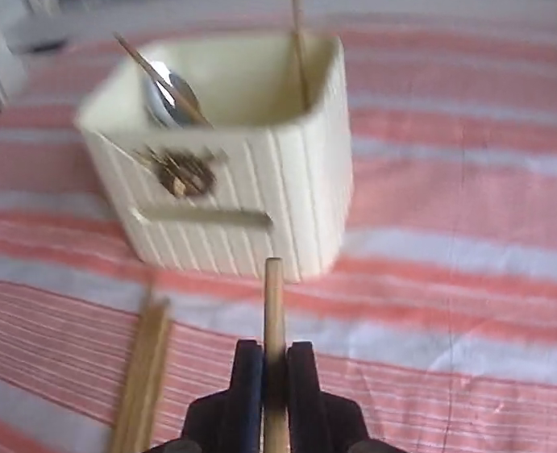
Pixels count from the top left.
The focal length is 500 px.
The spot at (x=178, y=427) is it farther from camera than the spot at (x=280, y=436)? Write 1 for yes and 0 for no.
1
The spot at (x=35, y=210) — depth?
17.1 in
How far into the scene is the spot at (x=143, y=290), counting from the camera?
13.8 in
